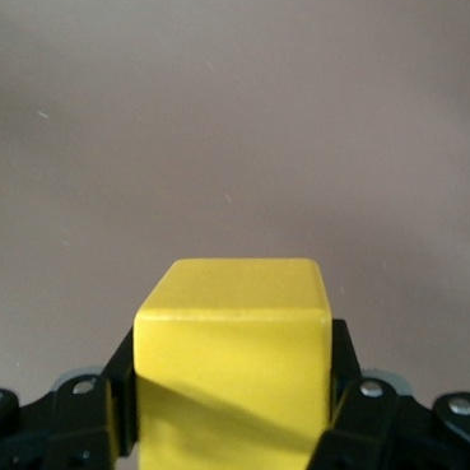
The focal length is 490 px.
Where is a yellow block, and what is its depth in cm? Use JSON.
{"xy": [232, 333], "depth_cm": 13.1}
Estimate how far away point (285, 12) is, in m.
0.507
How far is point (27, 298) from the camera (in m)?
0.576
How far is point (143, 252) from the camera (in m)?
0.560
